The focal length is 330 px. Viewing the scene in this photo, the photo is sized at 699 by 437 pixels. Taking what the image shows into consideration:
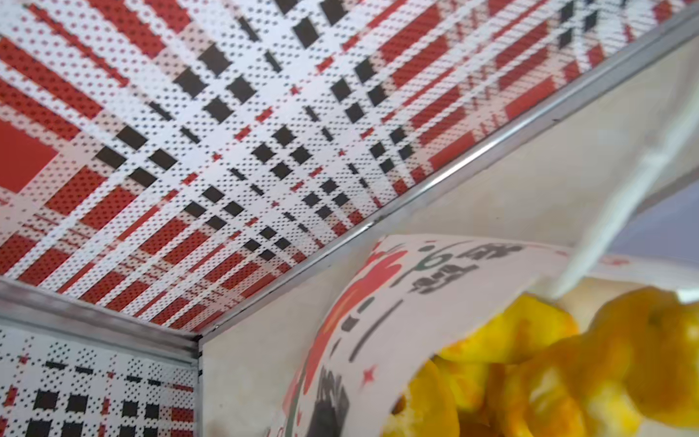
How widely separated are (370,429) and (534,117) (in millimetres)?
463

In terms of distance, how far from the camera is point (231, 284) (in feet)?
1.688

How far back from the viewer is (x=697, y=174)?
0.306 meters

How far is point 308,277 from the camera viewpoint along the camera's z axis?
1.611 feet

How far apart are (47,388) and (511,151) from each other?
0.622m

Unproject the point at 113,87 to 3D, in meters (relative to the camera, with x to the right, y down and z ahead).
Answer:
(-0.205, -0.106, 0.283)

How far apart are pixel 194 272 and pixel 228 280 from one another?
5.5cm

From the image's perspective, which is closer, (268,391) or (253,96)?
(253,96)

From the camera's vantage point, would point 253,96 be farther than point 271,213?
No

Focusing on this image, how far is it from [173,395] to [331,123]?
467 mm

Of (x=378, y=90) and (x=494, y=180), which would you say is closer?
(x=378, y=90)

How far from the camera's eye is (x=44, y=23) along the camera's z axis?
23.9 cm

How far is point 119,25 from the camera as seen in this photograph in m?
0.256

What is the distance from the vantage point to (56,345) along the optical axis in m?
0.403

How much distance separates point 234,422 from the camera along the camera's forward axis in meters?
0.422

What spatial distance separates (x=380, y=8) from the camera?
31.9 cm

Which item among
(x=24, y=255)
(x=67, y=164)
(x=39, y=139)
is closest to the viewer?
(x=39, y=139)

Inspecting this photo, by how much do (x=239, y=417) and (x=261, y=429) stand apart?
0.042m

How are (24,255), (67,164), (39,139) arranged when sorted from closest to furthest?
(39,139), (67,164), (24,255)

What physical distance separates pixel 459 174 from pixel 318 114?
0.200 metres

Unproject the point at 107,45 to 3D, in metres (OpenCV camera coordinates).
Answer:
(-0.194, -0.129, 0.261)

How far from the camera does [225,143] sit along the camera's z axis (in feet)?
1.162

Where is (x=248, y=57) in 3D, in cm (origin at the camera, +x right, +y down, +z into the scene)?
(-9.3, -13.9, 30.7)
